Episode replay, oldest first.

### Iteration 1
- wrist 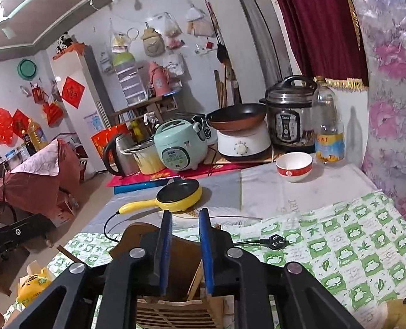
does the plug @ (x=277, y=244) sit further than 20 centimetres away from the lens Yes
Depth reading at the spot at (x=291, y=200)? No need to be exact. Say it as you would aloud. Forty-nine centimetres

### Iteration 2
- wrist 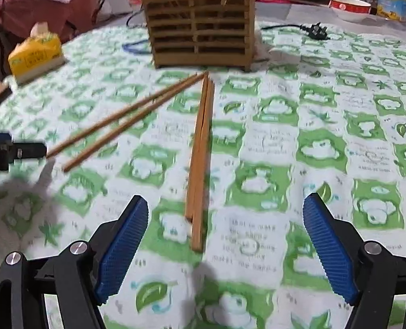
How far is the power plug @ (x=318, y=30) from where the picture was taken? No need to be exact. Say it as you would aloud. Thirty-seven centimetres
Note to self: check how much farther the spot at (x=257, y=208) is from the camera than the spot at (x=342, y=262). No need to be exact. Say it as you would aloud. Nine centimetres
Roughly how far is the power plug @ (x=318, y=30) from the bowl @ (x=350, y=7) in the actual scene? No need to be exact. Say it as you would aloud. Twenty-five centimetres
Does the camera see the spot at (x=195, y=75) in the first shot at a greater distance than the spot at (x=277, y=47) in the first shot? Yes
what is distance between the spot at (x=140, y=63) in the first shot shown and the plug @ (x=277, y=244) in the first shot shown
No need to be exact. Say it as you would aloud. Two hundred thirty-eight centimetres
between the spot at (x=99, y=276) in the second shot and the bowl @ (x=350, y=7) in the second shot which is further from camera The bowl @ (x=350, y=7) in the second shot
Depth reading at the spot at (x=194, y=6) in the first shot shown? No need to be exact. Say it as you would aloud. One hundred seventy centimetres
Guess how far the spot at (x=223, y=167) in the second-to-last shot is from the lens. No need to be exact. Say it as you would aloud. Eighty-one centimetres
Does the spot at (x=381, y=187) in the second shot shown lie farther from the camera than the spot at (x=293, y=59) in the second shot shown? No
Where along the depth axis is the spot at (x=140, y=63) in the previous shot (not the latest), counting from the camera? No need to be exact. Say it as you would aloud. Two hundred six centimetres
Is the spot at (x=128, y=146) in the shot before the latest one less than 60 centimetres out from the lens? No
